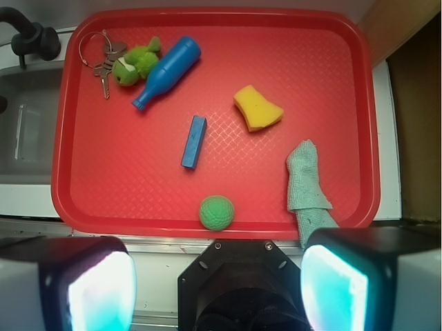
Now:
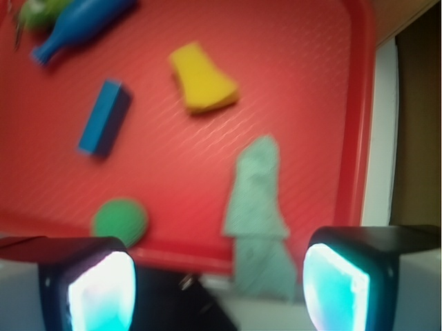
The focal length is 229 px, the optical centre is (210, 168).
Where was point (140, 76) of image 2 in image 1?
[210, 110]
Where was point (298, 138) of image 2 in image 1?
[326, 139]
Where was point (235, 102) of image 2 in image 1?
[280, 120]
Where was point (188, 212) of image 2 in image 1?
[258, 201]
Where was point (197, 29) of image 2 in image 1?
[244, 73]
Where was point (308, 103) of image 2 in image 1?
[329, 114]
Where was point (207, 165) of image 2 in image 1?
[266, 166]
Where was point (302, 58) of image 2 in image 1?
[320, 83]
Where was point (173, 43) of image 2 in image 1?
[229, 84]
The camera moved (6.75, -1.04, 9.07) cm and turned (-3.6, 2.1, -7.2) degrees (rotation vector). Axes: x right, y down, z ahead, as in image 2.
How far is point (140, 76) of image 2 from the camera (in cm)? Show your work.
Match in image 1: (210, 110)
Lens distortion: small
Without the rotation = (210, 110) rotated by (3.6, -2.1, 7.2) degrees = (210, 94)
Parallax in x = 210 - 140 = 70 px
Pixels from centre = 210 - 210 = 0 px
Depth = (focal length * move right - pixels from centre * move ahead) / parallax = (229 * 6.75 - 0 * 9.07) / 70 = (1545.75 - 0) / 70 = 1545.75 / 70 = 22.1 cm
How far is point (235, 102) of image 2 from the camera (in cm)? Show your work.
Match in image 1: (280, 120)
Lens distortion: small
Without the rotation = (280, 120) rotated by (3.6, -2.1, 7.2) degrees = (278, 114)
Parallax in x = 278 - 235 = 43 px
Pixels from centre = 278 - 210 = 68 px
Depth = (focal length * move right - pixels from centre * move ahead) / parallax = (229 * 6.75 - 68 * 9.07) / 43 = (1545.75 - 616.76) / 43 = 928.99 / 43 = 21.6 cm
